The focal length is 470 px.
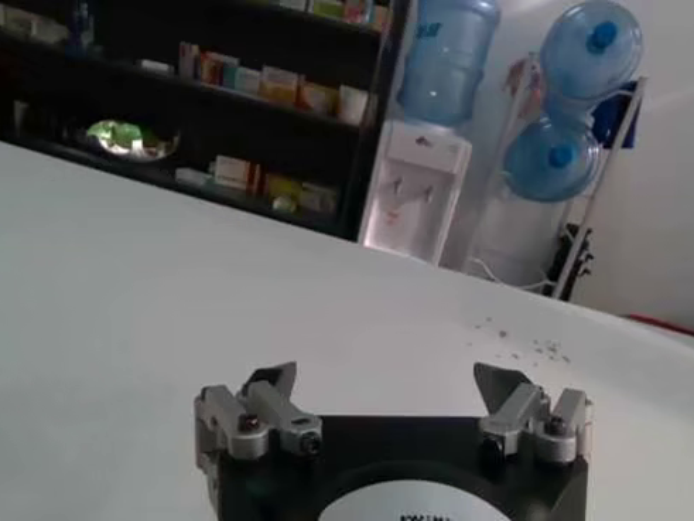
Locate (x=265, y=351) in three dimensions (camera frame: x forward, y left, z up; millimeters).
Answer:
(399, 69, -77)

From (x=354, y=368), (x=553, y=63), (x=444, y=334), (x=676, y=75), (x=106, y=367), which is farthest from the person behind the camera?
(x=676, y=75)

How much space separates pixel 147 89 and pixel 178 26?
0.291m

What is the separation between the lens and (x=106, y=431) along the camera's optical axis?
0.292 meters

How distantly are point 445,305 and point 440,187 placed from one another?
102.7 centimetres

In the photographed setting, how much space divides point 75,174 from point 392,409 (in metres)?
0.600

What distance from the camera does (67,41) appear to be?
6.176 feet

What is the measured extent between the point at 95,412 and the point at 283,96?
1642 millimetres

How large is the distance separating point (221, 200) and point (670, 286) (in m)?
1.795

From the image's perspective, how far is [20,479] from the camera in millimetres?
254

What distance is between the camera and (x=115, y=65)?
5.747 ft

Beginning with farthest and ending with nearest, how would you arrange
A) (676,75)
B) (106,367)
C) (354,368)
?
(676,75)
(354,368)
(106,367)

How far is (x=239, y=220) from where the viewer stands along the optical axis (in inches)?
26.26

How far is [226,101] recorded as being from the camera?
1.924 meters

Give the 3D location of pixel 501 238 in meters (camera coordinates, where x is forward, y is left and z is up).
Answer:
(1.885, -0.629, 0.088)

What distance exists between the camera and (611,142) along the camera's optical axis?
1388 millimetres

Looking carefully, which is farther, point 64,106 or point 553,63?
point 64,106

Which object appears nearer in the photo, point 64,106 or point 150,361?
point 150,361

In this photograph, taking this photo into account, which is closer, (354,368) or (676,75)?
(354,368)

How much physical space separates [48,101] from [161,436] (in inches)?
91.29

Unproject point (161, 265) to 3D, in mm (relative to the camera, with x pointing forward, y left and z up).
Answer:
(503, 196, -5)

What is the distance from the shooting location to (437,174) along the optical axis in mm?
1505

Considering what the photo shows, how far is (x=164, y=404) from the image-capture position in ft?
1.058
